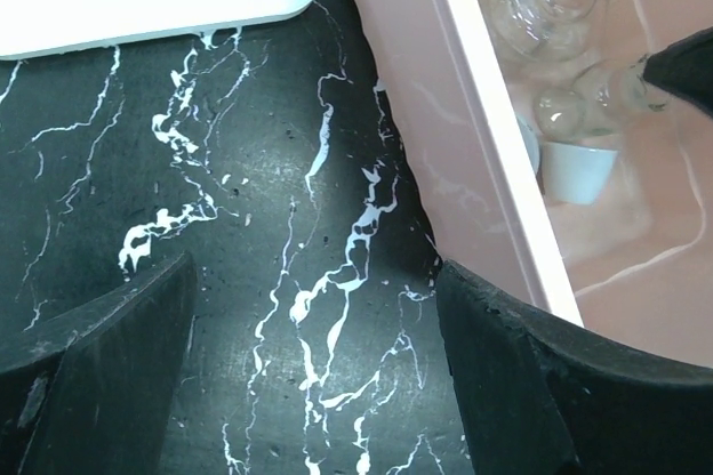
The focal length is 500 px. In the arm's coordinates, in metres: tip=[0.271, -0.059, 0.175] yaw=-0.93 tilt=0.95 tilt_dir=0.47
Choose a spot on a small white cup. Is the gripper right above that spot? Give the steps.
Small white cup: pixel (576, 166)
Spot straight below the gripper: (258, 251)
Offset right in the picture: about 0.197 m
Offset up in the picture: about 0.054 m
Picture right, in the arm's axes = (cos(yaw), sin(yaw)) = (cos(-0.93), sin(-0.93)) = (0.598, -0.802)
Picture up, in the arm's axes = (-sin(yaw), cos(yaw)) = (0.802, 0.598)
Move = offset right * picture right + offset up * picture up = 0.197 * (0.598, -0.802) + 0.054 * (0.802, 0.598) = (0.161, -0.126) m
New position = tip + move = (0.271, -0.059) + (0.161, -0.126) = (0.432, -0.185) m
Distance to move = sqrt(0.161^2 + (-0.126)^2) = 0.204 m
Lined up (within 0.02 m)? 0.204 >= 0.02, so no
